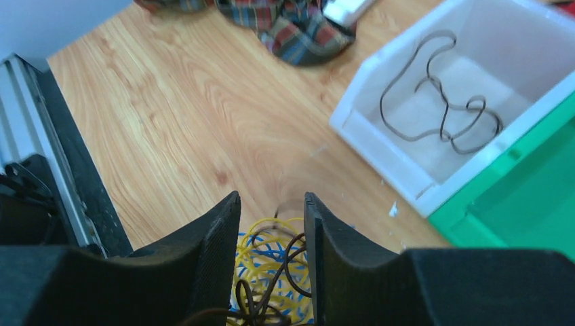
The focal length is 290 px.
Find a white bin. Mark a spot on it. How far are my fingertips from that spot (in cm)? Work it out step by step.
Where the fingertips would meet: at (273, 199), depth ≈ 14.9 cm
White bin: at (508, 64), depth ≈ 27.7 cm
Forward = object depth − fingertip depth = 27.7 − 14.9 = 12.8 cm
Right of the fingertips ≈ 22.0 cm
Down from the fingertips ≈ -11.3 cm
Distance = √(forward² + right² + down²) = √(12.8² + 22.0² + (-11.3)²) = 27.8 cm
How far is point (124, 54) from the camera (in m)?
0.410
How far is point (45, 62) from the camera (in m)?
0.475
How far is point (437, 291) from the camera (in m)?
0.031
